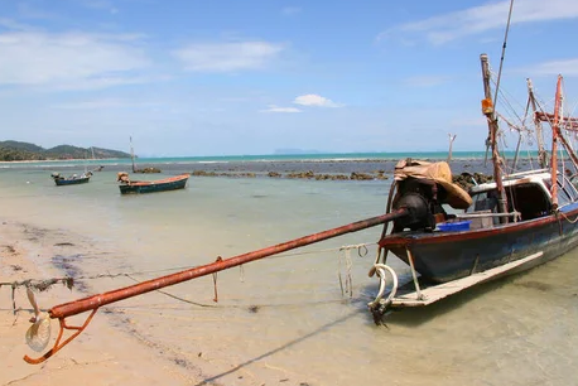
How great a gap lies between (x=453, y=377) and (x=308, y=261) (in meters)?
6.04

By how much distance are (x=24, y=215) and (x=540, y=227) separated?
21.2 meters

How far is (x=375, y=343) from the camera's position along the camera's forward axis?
21.8 ft

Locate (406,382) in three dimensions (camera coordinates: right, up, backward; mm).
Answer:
(1449, -2331, -5507)

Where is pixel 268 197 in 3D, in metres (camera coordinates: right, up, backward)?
(-1.29, -0.30, -29.17)

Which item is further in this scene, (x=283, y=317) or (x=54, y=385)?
(x=283, y=317)

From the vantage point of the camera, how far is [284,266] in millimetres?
10980

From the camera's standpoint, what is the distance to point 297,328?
23.8ft

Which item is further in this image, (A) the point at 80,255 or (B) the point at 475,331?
(A) the point at 80,255

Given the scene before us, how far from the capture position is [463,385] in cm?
543

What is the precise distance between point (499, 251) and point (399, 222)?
8.98ft

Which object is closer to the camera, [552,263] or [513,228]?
[513,228]

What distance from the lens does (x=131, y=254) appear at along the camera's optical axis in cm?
1287

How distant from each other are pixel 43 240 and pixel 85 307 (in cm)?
1246

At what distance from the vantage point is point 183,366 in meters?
5.89

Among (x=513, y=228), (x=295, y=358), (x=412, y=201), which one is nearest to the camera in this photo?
(x=295, y=358)

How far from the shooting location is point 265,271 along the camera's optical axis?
10592mm

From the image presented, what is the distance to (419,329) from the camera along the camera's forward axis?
279 inches

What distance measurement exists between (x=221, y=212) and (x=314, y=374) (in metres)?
16.6

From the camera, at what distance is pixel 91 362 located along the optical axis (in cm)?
583

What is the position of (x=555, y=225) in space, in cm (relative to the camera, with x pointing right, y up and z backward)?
(636, -77, -1062)

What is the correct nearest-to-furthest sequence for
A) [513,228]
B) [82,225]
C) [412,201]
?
[412,201] < [513,228] < [82,225]

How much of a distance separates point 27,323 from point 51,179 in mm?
50184
